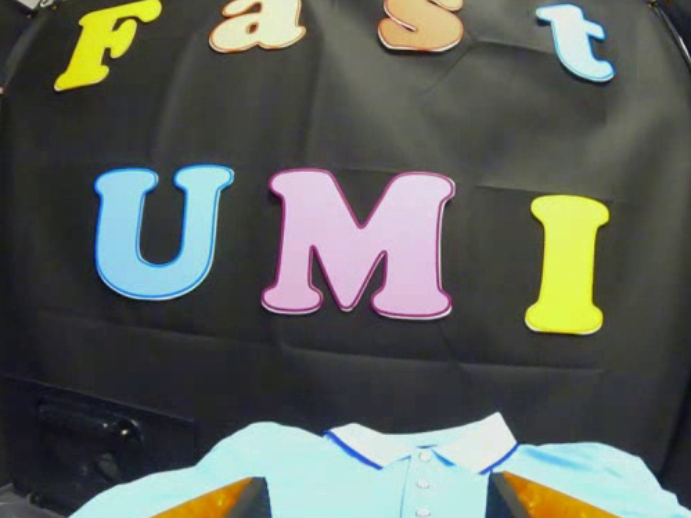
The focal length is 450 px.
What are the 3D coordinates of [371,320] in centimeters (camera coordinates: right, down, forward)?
(4.5, 12.4, 78.9)

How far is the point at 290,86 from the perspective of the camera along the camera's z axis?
86.8cm

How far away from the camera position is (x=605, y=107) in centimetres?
76.7

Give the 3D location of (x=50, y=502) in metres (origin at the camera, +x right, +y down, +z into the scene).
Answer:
(-0.428, 0.373, 0.445)

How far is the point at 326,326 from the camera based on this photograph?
2.619 feet

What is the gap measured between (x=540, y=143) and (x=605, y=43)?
368mm

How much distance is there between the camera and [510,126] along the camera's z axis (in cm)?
79.3

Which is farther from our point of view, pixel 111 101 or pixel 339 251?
pixel 111 101

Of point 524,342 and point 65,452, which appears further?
point 524,342

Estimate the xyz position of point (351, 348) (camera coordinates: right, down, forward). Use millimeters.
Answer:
(8, 180, 787)

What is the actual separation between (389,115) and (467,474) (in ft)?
2.418

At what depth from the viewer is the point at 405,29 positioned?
0.853 metres

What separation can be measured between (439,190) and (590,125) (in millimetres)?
351

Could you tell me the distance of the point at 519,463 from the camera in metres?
0.294

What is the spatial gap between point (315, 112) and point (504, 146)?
0.371 meters

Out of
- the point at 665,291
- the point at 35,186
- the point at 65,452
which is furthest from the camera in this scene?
the point at 35,186

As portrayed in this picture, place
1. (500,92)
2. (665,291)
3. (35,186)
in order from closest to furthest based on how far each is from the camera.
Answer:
1. (665,291)
2. (500,92)
3. (35,186)

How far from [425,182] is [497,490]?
733 millimetres

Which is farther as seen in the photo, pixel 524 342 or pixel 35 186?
pixel 35 186

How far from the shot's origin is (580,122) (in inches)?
30.40

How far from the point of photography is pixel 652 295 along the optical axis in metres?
0.698

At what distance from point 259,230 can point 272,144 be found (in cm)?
19.6

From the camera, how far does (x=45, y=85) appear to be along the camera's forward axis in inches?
37.15
